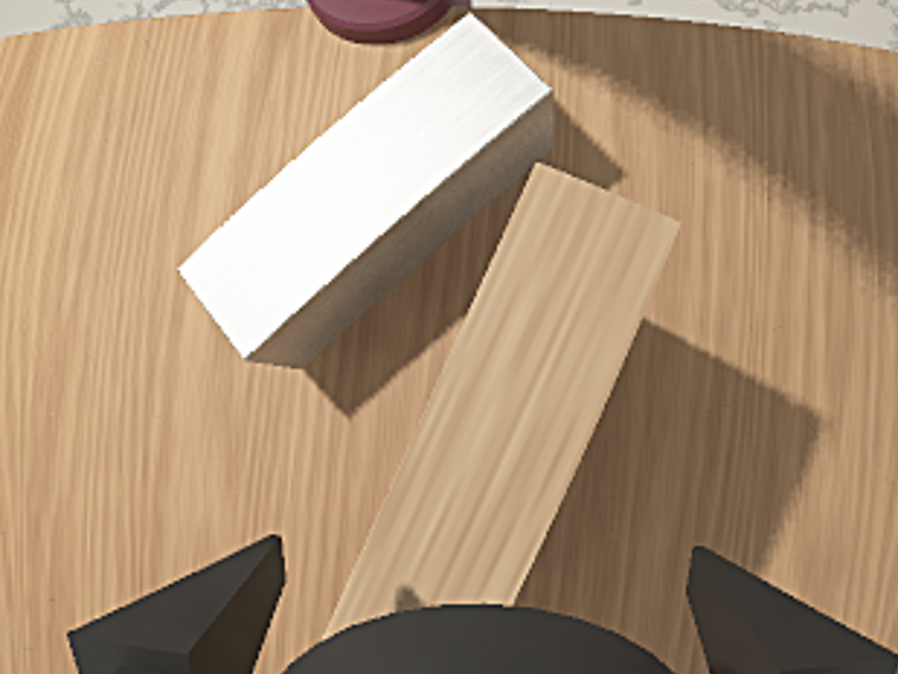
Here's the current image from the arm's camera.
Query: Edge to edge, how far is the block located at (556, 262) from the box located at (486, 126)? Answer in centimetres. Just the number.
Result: 4.3
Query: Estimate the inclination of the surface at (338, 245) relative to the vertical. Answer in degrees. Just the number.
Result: 89
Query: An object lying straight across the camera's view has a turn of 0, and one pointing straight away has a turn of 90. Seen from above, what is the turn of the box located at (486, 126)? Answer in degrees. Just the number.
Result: 41
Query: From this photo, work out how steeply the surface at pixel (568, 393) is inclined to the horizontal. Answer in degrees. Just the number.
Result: 0
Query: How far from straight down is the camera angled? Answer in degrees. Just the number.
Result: 9
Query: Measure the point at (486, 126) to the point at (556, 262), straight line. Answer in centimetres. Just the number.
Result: 12.2
